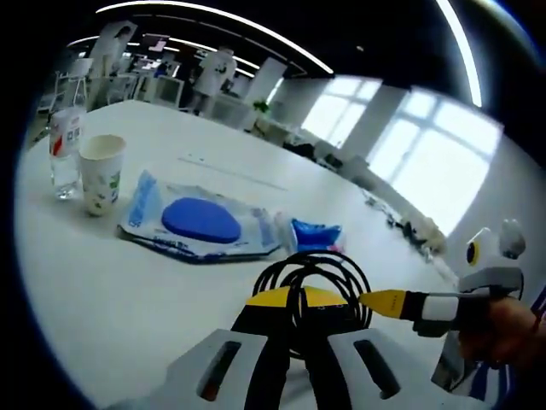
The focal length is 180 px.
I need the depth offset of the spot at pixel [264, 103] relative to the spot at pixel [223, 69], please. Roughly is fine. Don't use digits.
one hundred thirty-four centimetres
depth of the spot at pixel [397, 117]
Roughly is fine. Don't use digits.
two hundred twenty-three centimetres
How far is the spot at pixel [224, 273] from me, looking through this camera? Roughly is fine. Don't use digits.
nineteen centimetres
